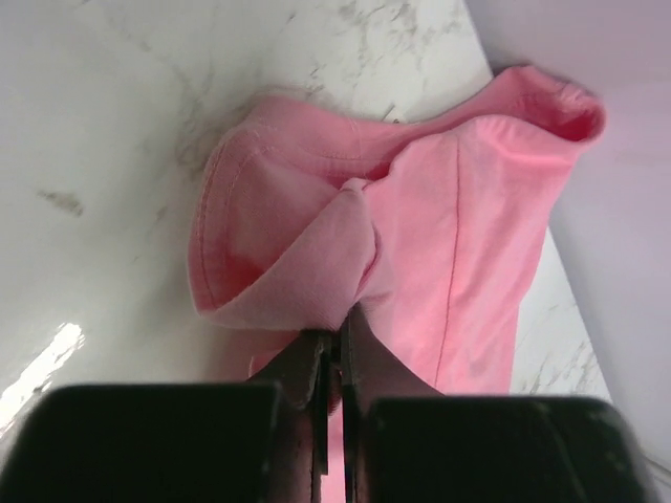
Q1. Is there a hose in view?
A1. no

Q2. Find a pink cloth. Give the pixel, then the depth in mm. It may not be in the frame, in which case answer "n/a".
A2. (346, 267), 130 millimeters

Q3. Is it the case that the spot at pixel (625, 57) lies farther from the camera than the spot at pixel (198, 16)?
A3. yes

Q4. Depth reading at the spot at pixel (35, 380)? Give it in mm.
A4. Roughly 126 millimeters from the viewpoint.

